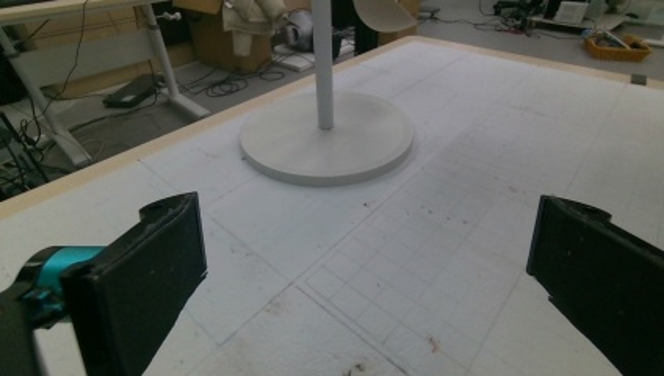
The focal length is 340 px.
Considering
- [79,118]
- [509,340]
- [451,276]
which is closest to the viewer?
[509,340]

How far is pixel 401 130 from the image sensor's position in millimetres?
410

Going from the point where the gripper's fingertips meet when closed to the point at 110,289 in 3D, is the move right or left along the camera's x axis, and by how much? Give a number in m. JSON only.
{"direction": "left", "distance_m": 0.046}

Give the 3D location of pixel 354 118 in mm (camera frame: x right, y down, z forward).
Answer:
(28, -89, 435)

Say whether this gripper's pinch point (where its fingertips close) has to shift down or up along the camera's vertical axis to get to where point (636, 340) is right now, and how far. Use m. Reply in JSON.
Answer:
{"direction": "down", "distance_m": 0.021}

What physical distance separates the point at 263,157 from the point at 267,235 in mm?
108

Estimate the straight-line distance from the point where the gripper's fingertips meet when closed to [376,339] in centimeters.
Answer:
14.2

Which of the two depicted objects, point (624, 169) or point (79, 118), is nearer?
point (624, 169)

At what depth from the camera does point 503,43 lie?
2787 mm

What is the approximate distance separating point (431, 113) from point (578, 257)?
0.414 m

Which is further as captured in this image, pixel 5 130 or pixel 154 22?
pixel 154 22

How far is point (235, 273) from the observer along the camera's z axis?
0.871ft

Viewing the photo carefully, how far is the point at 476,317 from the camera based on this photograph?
9.11 inches

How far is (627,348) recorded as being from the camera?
64mm

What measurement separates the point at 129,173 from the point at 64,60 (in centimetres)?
181.0

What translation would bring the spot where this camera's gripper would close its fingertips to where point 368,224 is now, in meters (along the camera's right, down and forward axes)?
(0.023, 0.025, 0.189)

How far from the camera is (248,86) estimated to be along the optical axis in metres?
2.235

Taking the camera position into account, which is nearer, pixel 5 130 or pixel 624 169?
pixel 624 169

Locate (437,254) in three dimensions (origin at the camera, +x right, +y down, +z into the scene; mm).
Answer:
(85, 54, 275)

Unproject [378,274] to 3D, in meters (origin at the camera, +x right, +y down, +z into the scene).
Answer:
(0.035, 0.067, 0.261)

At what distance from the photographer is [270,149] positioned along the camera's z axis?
38.5 cm

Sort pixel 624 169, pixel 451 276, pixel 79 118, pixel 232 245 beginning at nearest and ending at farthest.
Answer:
1. pixel 451 276
2. pixel 232 245
3. pixel 624 169
4. pixel 79 118

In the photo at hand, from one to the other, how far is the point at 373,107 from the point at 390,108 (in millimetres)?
23

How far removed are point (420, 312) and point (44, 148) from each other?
2.082 metres

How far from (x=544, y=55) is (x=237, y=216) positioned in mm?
2973

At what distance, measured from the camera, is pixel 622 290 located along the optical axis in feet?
0.213

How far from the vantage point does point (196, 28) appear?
7.871 feet
